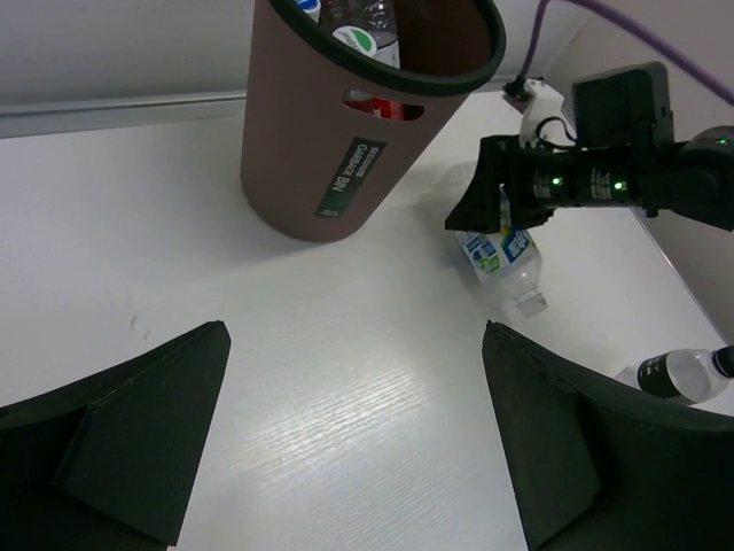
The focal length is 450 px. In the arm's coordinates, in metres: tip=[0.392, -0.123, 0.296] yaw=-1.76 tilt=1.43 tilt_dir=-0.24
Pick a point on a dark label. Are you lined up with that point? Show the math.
Dark label: at (362, 154)
Spot straight below the gripper: (253, 465)
Offset right in the picture ~ 0.041 m
Offset up in the picture ~ 0.207 m
Picture right, in the arm's axes = (cos(yaw), sin(yaw)) = (cos(-1.76), sin(-1.76)) = (-0.188, -0.982)
Picture up, in the arm's axes = (-sin(yaw), cos(yaw)) = (0.982, -0.188)
Move = offset right * picture right + offset up * picture up = 0.041 * (-0.188, -0.982) + 0.207 * (0.982, -0.188) = (0.196, -0.079) m
Target = tip + move = (0.392, -0.123) + (0.196, -0.079) = (0.588, -0.202) m
Length of the move = sqrt(0.196**2 + (-0.079)**2) = 0.211 m
Lined up (within 0.02 m)? 0.211 >= 0.02, so no
